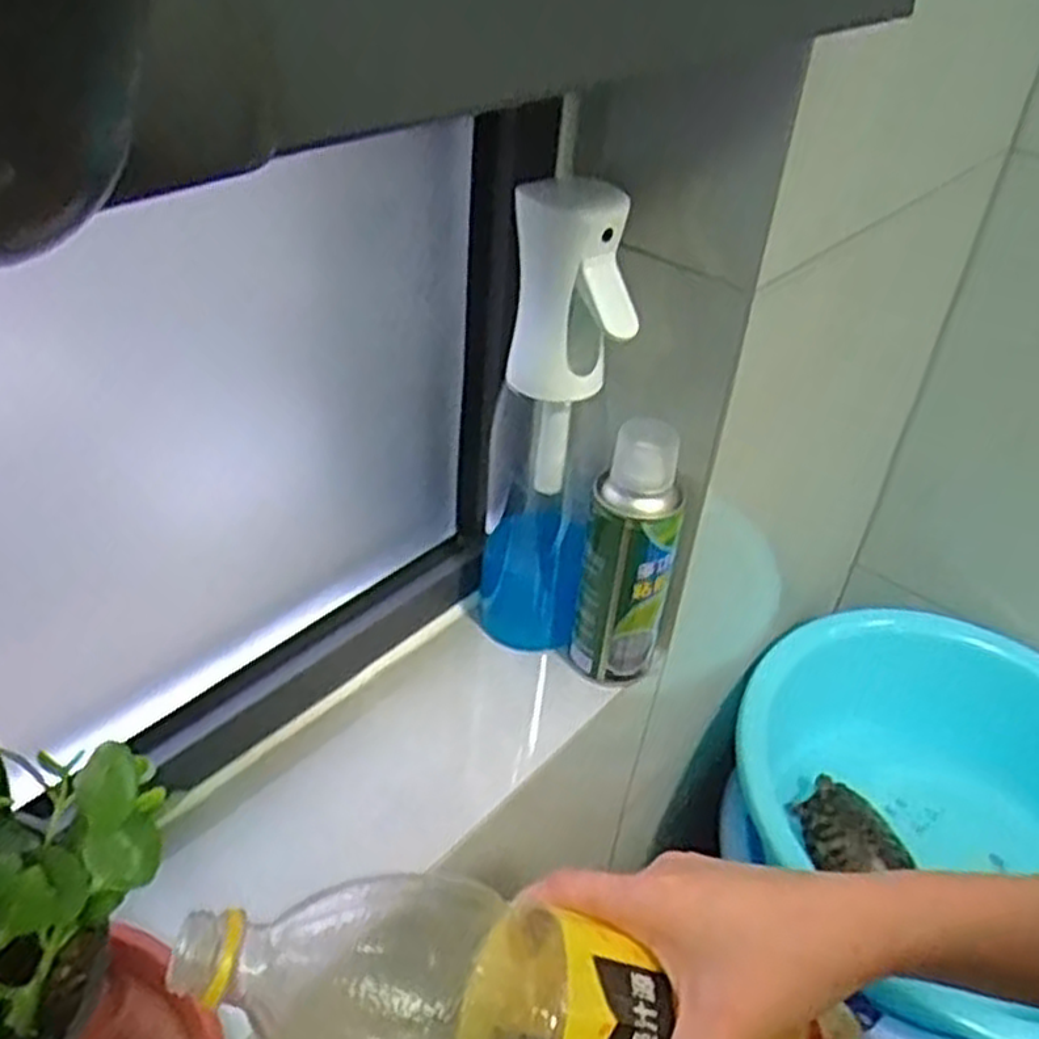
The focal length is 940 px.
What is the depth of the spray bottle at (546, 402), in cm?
53.7
